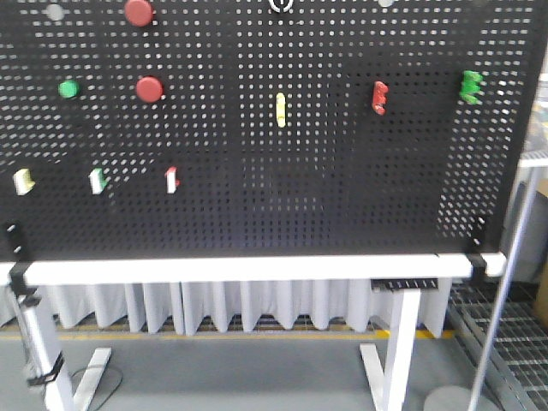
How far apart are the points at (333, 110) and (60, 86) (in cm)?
44.7
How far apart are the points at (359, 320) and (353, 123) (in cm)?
125.5
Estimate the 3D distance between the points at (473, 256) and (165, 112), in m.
0.638
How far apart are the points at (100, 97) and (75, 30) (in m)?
0.104
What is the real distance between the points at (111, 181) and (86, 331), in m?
1.351
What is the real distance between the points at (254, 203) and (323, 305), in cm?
109.0
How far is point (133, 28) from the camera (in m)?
0.645
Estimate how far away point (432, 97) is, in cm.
71.0
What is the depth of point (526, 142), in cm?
94.9
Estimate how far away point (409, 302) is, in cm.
118.6
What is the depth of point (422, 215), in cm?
80.3
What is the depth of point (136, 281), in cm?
170.9
